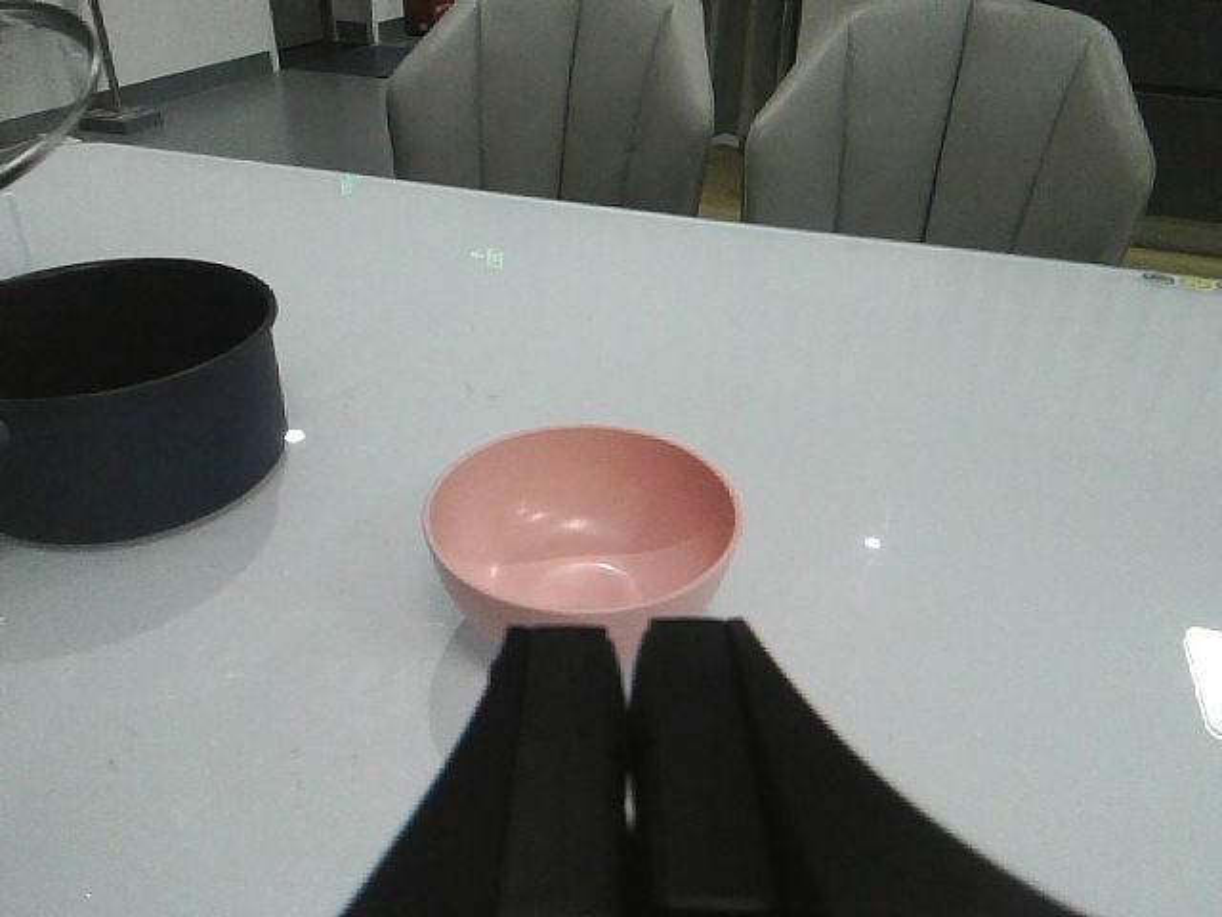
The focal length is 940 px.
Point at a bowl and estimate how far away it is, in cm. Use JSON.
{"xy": [600, 526], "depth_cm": 45.9}
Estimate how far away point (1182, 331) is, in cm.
71.2
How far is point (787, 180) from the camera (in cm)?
120.8
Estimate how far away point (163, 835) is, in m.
0.326
